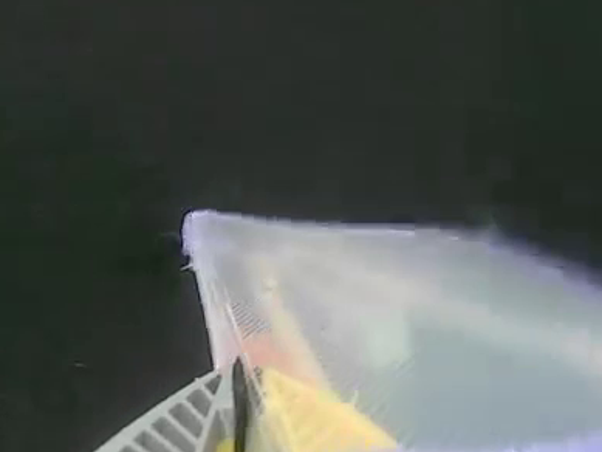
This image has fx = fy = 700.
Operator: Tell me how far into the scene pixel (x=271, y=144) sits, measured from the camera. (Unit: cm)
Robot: 27.5 cm
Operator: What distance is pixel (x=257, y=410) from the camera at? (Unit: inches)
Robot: 4.7 in
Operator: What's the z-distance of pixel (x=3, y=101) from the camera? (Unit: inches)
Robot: 10.4 in
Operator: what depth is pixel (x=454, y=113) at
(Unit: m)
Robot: 0.285 m
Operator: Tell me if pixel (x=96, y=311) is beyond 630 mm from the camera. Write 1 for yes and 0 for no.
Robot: 0
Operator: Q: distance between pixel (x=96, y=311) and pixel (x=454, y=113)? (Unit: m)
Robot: 0.160 m
